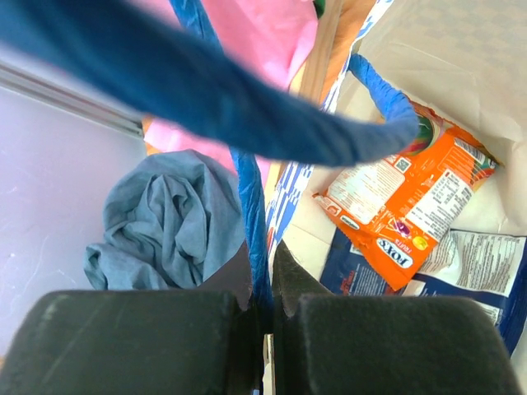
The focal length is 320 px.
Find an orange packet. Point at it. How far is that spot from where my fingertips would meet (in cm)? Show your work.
Where the fingertips would meet: at (267, 240), depth ≈ 14.9 cm
Orange packet: at (394, 205), depth ≈ 31.4 cm
Forward = object depth − fingertip depth = 31.4 − 14.9 = 16.5 cm
Right of the fingertips ≈ 12.3 cm
Down from the fingertips ≈ -1.4 cm
Total distance = √(forward² + right² + down²) = √(16.5² + 12.3² + (-1.4)²) = 20.6 cm
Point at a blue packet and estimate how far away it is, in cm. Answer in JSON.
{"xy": [478, 267], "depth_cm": 28.7}
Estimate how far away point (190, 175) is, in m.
0.458
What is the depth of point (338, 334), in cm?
3.2
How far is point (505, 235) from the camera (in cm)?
28.3
